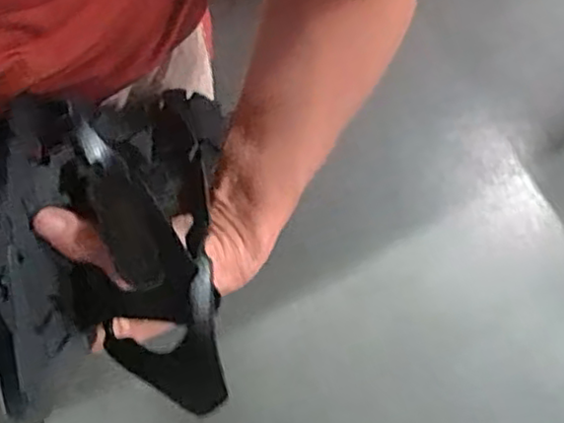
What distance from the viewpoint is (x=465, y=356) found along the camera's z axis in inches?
54.80

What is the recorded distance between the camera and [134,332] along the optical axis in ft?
1.054

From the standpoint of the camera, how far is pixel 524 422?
1.353 m

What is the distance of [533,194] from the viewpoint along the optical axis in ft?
4.760

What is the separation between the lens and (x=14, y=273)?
1.024 feet

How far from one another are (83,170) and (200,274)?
0.092 m

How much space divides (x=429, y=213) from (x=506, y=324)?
267mm

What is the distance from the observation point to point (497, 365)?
54.79 inches

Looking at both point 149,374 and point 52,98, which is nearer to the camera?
point 149,374

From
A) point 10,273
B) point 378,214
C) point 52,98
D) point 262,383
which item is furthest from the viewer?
point 378,214

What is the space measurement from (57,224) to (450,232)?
122.0cm

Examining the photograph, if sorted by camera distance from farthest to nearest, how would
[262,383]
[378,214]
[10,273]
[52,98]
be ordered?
[378,214]
[262,383]
[52,98]
[10,273]

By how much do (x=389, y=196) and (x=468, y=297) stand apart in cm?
26.3

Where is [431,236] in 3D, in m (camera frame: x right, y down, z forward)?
(0.311, 0.050, 1.468)

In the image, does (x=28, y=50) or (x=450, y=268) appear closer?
(x=28, y=50)

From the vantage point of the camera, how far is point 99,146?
0.995 feet

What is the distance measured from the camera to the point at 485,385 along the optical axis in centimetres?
137.6

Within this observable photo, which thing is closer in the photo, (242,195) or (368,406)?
(242,195)

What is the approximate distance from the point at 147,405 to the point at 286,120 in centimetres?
101.7

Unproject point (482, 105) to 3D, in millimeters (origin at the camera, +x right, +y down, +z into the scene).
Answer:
(429, -233, 1497)

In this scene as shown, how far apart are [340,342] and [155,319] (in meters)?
1.126

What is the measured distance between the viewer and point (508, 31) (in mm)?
1510

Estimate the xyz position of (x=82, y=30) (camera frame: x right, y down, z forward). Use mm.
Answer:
(-110, -101, 343)
